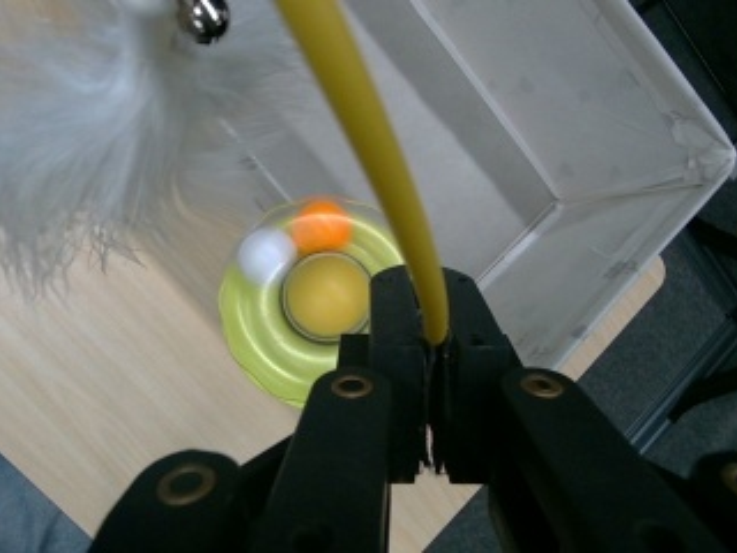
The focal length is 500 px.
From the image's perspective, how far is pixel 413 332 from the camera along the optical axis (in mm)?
87

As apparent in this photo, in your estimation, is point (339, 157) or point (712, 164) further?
point (339, 157)

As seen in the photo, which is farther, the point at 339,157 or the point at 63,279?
the point at 339,157

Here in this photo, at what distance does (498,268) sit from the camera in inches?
19.99

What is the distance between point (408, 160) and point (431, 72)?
0.311ft

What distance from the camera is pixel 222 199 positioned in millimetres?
448

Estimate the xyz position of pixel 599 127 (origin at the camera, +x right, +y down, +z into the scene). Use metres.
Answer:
(0.203, -0.130, 0.433)

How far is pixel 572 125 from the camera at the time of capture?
1.497 ft

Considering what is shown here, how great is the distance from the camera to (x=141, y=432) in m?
0.428

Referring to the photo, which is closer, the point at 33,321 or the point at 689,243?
the point at 33,321

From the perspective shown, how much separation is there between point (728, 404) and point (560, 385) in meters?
1.663

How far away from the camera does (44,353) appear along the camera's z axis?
412 millimetres

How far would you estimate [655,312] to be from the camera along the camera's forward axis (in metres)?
1.324

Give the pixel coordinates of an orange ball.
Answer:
[321, 226]

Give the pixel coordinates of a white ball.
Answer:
(263, 254)

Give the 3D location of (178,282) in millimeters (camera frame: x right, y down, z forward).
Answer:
(-166, 5, 439)

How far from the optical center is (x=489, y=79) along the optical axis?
0.504 metres

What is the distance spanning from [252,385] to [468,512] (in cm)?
95.1

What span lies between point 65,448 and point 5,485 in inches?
2.74
